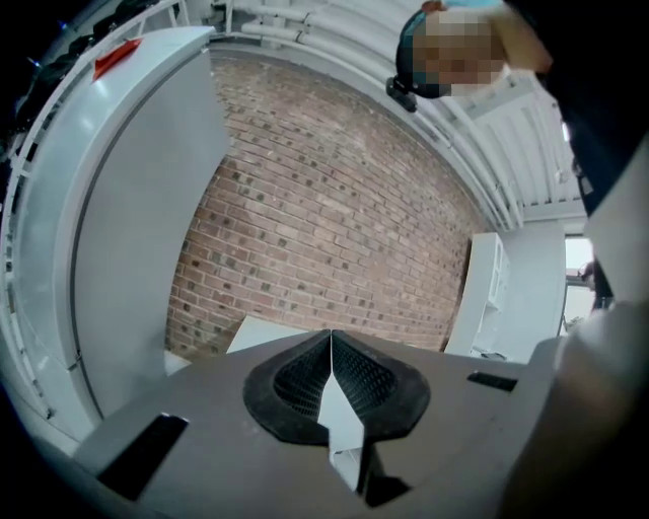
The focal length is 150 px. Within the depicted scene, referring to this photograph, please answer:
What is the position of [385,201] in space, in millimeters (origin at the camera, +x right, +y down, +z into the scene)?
(371, -362, 919)

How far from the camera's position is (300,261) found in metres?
0.758

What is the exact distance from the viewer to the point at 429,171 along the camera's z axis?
108.1cm

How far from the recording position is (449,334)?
4.033ft

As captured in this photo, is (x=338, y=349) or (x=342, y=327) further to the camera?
(x=342, y=327)

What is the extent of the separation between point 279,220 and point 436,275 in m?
1.236

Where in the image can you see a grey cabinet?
(143,223)

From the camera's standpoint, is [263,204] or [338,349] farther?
[263,204]

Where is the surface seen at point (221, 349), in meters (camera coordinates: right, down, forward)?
(-0.548, 0.474, 0.625)

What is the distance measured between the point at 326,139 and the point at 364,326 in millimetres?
1166

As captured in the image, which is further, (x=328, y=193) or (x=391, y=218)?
(x=391, y=218)

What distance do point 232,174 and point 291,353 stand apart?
2.817 feet

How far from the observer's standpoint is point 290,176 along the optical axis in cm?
72.9

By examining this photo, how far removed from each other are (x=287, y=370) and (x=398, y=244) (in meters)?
1.022

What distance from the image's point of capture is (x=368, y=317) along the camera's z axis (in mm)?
893

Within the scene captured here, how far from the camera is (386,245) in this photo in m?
0.925

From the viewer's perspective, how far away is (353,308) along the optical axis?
2.816ft

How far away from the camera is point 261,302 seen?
697mm

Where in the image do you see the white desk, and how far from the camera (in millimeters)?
[267,337], 565 millimeters

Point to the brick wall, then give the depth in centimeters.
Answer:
(335, 204), 81.0 centimeters
